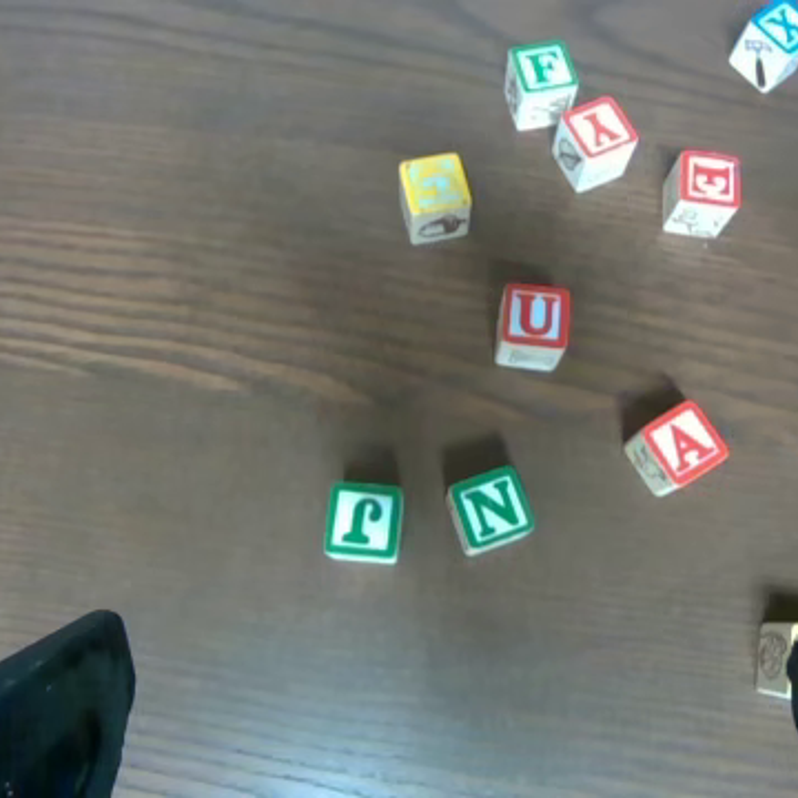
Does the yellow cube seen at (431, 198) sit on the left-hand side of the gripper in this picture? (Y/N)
Y
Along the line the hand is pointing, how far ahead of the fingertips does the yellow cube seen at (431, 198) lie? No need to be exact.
Along where the gripper points, the separation between its tips and the yellow cube seen at (431, 198) is 0.28 metres.
